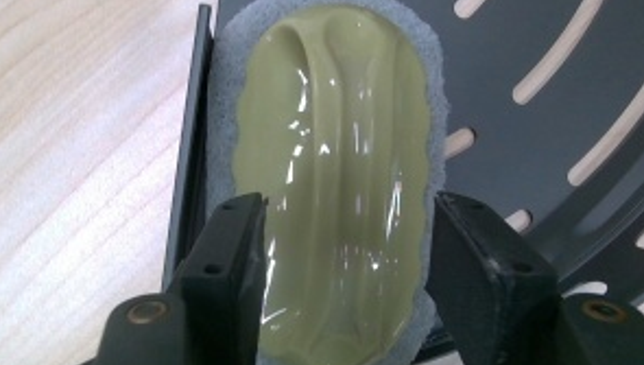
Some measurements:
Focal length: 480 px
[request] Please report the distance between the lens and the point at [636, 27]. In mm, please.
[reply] About 196 mm.
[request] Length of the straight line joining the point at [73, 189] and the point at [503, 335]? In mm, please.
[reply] About 153 mm.
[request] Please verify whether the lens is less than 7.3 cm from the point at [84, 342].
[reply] No.
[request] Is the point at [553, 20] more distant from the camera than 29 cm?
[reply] No.
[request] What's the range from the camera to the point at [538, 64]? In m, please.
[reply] About 0.191 m.
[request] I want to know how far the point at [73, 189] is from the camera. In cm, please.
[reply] About 16.8 cm.
